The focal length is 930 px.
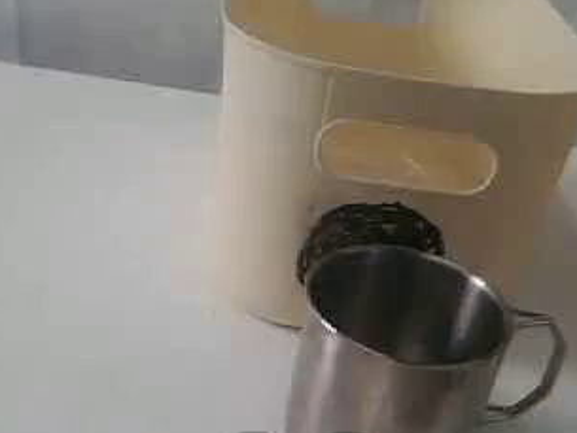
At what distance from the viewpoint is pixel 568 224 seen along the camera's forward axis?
2.072 feet

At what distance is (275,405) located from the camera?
404mm

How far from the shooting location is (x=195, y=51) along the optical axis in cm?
76.3

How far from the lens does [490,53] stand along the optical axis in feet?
1.887

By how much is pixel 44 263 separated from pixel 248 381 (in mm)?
133

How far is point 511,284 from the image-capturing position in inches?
18.29

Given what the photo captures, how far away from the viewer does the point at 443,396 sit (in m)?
0.337

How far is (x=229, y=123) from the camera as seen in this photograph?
1.391 ft

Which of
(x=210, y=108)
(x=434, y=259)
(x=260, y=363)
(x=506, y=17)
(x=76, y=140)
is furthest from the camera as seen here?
(x=210, y=108)

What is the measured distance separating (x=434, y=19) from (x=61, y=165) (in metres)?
0.255

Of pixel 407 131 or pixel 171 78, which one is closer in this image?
pixel 407 131

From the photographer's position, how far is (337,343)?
1.093 feet

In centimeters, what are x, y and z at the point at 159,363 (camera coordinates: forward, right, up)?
(41.8, -5.8, -6.7)

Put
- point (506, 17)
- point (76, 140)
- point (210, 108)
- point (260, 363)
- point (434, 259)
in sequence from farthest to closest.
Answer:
1. point (210, 108)
2. point (76, 140)
3. point (506, 17)
4. point (260, 363)
5. point (434, 259)

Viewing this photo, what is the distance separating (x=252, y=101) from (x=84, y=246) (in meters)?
0.150

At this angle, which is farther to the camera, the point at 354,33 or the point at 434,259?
the point at 354,33

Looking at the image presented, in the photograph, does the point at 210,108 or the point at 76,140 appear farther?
the point at 210,108

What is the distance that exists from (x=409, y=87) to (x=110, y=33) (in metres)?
0.432

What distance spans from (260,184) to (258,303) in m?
0.068

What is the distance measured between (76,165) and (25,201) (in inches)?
2.37

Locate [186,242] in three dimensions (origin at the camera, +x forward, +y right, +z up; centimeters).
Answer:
(52.2, -5.7, -1.5)

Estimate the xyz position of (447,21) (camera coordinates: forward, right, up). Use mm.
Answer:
(602, 102, 124)

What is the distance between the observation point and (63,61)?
768mm
